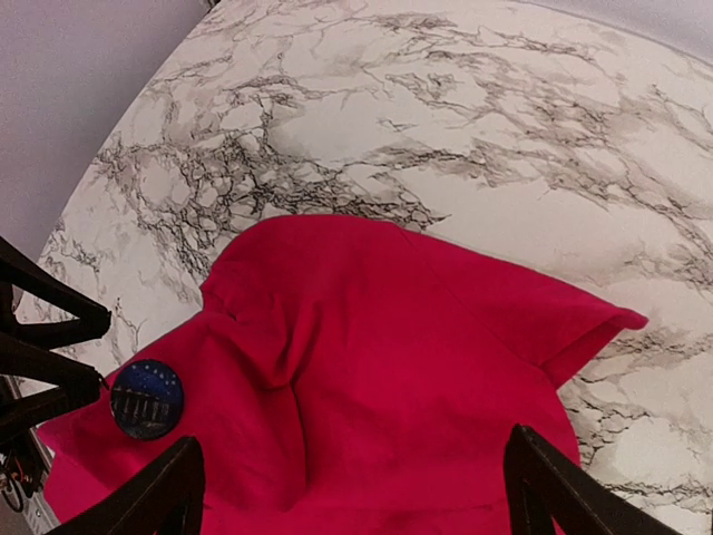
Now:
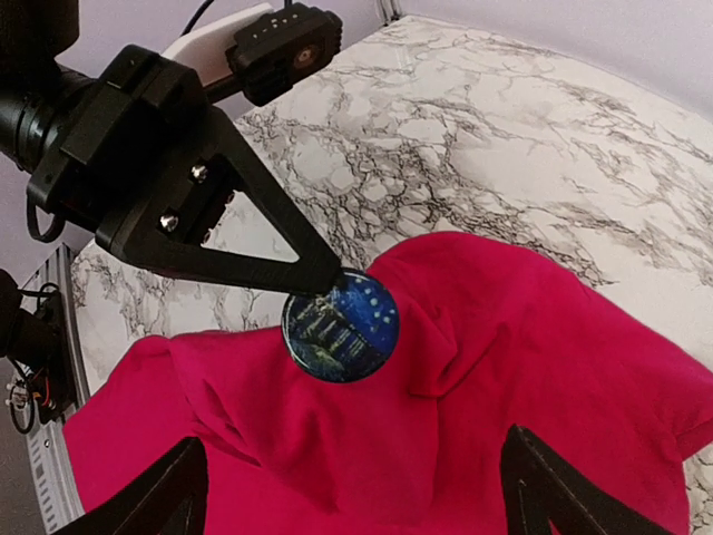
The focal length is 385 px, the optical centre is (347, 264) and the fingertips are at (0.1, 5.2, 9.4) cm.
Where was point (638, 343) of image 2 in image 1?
[478, 277]
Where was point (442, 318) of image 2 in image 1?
[275, 305]
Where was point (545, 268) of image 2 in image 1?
[356, 229]
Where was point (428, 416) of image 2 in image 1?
[286, 403]
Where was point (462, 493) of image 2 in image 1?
[332, 464]
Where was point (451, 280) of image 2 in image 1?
[277, 266]
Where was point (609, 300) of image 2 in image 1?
[441, 239]
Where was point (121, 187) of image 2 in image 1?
out of view
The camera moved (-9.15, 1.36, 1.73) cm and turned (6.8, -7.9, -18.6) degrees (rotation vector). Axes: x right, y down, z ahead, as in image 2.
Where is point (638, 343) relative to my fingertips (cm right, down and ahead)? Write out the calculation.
Match in image 1: (478, 277)
Lens distortion: too large to triangulate
Estimated depth ~ 20.1 cm
Right of the camera ~ 19.4 cm
Down from the camera ~ 5.2 cm
From the fingertips = (right, down, depth) - fingertips = (19.4, 5.2, 20.1) - (0.1, 5.2, 9.4) = (19.3, 0.0, 10.7) cm
Between the fingers? no
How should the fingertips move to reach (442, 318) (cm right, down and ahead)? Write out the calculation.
Match in image 1: (275, 305)
Lens distortion: small
Without the rotation = (275, 305) rotated by (-6.8, 7.9, 18.6) degrees = (311, 333)
Disparity in x = 311 - 442 = -131 px
Pixels from centre = 311 - 347 = -36 px
Depth = (focal length * move right - pixels from centre * move ahead) / disparity = (385 * (-9.15) - (-36) * 1.73) / (-131) = (-3522.75 - (-62.28)) / (-131) = -3460.47 / (-131) = 26.4 cm
Right of the camera ~ 6.7 cm
Down from the camera ~ 3.8 cm
From the fingertips = (right, down, depth) - fingertips = (6.7, 3.8, 26.4) - (0.1, 5.2, 9.4) = (6.6, -1.4, 17.0) cm
Between the fingers? no
